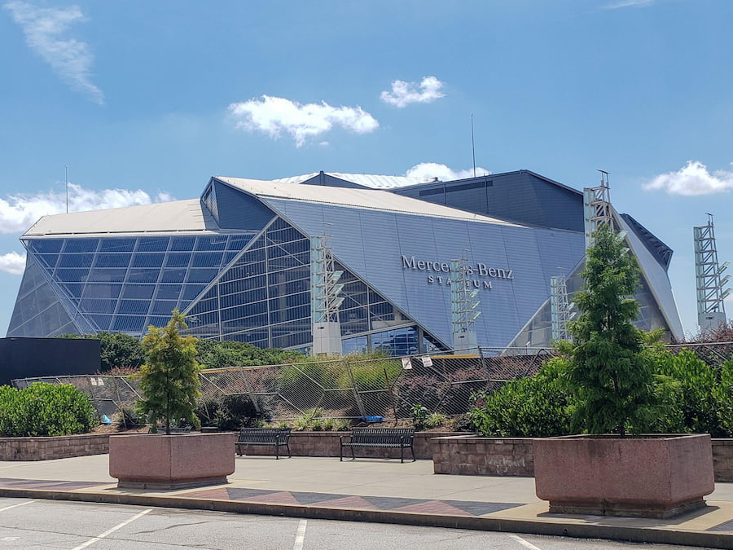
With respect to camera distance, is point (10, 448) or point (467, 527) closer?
point (467, 527)

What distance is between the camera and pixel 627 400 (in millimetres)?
11925

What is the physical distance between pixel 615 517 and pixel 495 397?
736 cm

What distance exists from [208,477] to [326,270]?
2066 inches

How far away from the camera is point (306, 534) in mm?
11717

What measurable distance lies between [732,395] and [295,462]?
34.8 feet

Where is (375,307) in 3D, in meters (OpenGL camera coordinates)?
(0.80, -2.81, -78.56)

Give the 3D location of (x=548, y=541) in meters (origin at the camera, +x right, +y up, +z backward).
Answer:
(2.14, -3.14, -10.82)

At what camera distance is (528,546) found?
10.4 meters

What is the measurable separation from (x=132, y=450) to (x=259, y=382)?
10.2 m

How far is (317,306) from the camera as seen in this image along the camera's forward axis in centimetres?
6755

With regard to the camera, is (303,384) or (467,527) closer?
(467,527)

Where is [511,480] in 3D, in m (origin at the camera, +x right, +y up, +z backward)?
(2.69, -3.80, -16.99)

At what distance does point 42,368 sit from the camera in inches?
1392

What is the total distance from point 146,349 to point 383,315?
61236 millimetres

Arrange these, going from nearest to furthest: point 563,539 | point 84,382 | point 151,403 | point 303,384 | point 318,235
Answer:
point 563,539, point 151,403, point 303,384, point 84,382, point 318,235

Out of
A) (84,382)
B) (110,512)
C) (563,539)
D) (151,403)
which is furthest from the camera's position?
(84,382)

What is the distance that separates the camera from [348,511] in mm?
13240

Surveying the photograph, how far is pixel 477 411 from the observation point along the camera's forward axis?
63.3 feet

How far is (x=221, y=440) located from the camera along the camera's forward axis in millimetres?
17363

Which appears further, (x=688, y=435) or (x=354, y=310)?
(x=354, y=310)

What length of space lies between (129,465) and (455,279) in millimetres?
59335

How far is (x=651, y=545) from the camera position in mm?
10325
